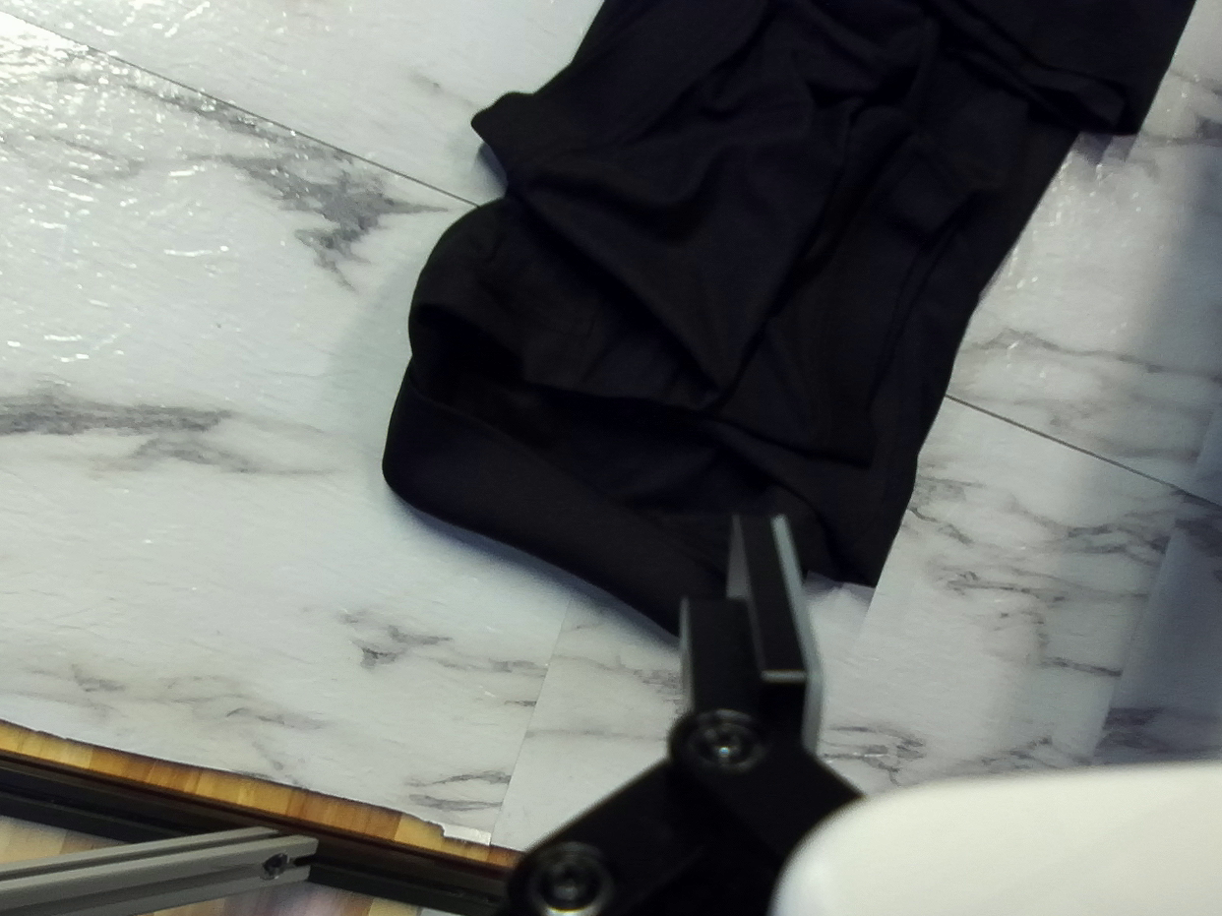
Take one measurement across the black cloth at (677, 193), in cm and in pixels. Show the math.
Actual size ≈ 24.1 cm
Opposite edges: (493, 105), (962, 329)
Size in the image = √((962 - 493)² + (329 - 105)²) = 520 px
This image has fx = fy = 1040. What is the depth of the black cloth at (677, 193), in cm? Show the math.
Distance from the camera = focal length · actual size / size in the image = 1040 · 24.1 / 520 = 48.2 cm
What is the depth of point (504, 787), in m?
0.488
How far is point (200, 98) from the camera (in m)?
0.421
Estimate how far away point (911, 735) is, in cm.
54.2
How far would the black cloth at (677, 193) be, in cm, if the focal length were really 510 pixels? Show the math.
Distance from the camera = focal length · actual size / size in the image = 510 · 24.1 / 520 = 23.6 cm
